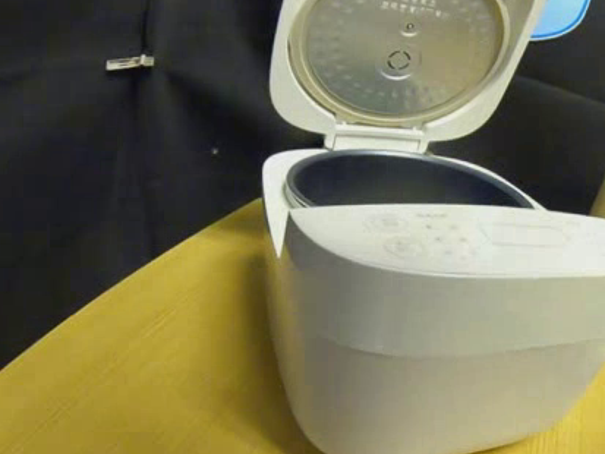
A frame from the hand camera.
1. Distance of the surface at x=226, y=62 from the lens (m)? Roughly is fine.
about 0.85m
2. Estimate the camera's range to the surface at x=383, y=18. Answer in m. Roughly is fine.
about 0.39m
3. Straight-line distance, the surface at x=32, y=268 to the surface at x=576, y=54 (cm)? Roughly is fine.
about 100cm
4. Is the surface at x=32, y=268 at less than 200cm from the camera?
yes
